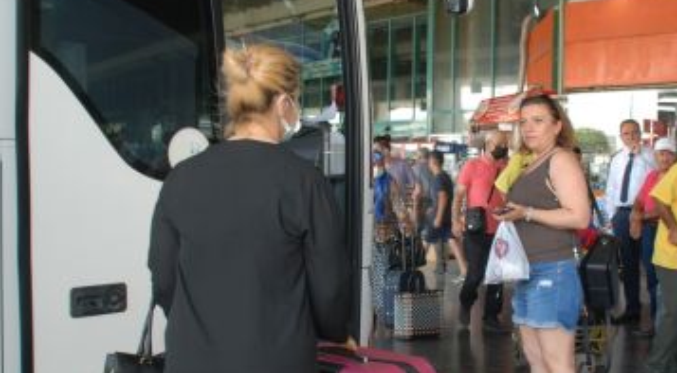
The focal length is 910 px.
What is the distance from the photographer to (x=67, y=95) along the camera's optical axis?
3.69 meters

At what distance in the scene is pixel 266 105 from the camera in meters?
2.43

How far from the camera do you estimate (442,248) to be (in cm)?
1370

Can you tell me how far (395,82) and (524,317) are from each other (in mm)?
19240

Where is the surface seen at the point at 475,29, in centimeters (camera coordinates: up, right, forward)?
(369, 320, 2129)

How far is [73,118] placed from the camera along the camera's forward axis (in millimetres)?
3697

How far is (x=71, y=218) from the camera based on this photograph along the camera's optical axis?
3677mm

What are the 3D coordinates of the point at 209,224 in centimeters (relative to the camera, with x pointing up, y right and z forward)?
(-10, -32, 232)

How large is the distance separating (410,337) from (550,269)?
13.2ft

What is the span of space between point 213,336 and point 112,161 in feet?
5.43

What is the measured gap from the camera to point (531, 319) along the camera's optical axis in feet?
14.5

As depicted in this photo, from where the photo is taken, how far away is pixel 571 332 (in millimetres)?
4374

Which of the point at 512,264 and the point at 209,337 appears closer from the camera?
the point at 209,337

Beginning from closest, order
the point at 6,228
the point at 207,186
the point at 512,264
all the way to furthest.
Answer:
the point at 207,186 < the point at 6,228 < the point at 512,264

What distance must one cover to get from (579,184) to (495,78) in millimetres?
16780

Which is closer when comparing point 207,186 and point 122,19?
point 207,186

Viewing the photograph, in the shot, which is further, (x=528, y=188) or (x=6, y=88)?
(x=528, y=188)

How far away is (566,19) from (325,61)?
13433 mm

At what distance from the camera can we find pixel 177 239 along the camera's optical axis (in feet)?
8.08

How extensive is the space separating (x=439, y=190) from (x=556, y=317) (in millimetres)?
8667

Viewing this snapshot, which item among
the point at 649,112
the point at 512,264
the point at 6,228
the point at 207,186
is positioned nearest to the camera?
the point at 207,186

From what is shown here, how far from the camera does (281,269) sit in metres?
2.31

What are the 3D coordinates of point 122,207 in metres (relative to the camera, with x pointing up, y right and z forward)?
(-0.09, -0.89, 3.82)
